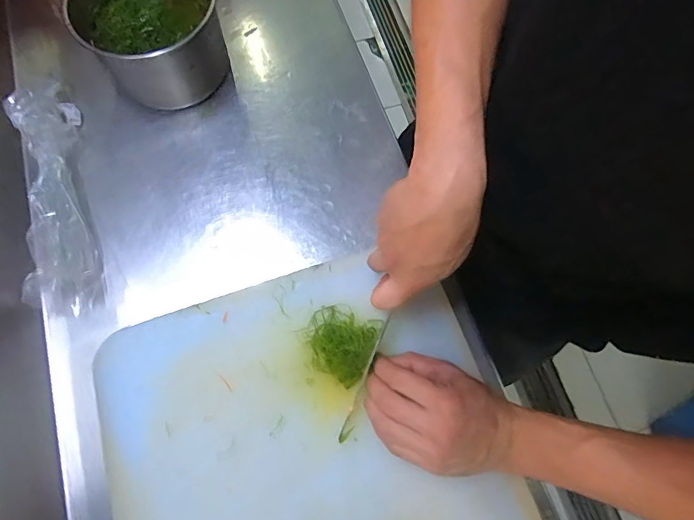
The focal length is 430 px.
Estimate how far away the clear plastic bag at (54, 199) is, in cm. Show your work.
Edges: (44, 85), (67, 316)
Actual span ≈ 25.6 cm
Span in the image = √((67 − 44)² + (316 − 85)²) = 232 px
Distance = focal length × actual span ÷ span in the image = 430 × 25.6 ÷ 232 = 47.4 cm
